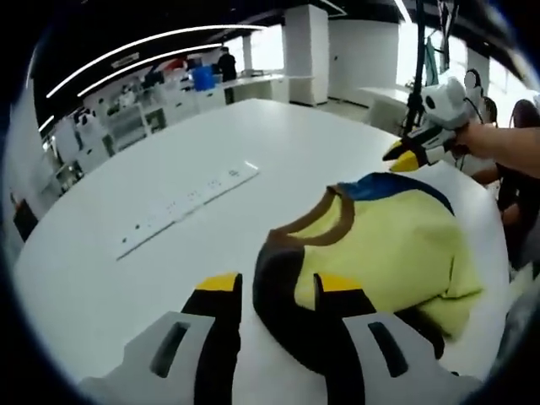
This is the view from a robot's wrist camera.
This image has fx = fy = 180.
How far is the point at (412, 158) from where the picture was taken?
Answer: ~205 mm.
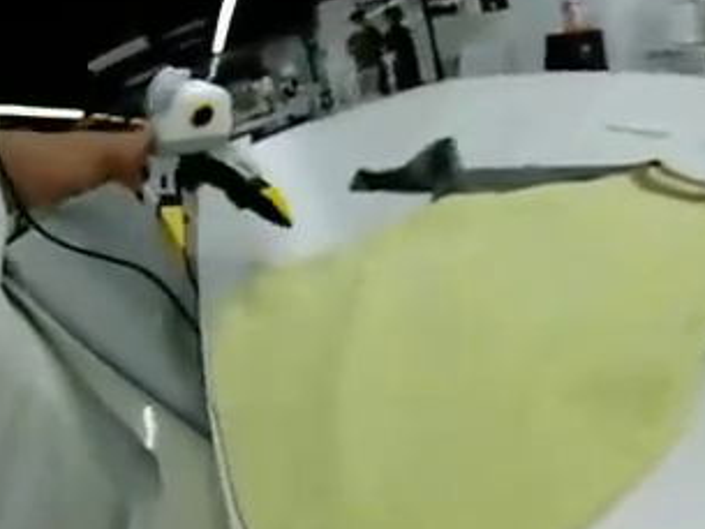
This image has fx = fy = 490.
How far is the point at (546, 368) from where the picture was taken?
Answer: ~211 mm.
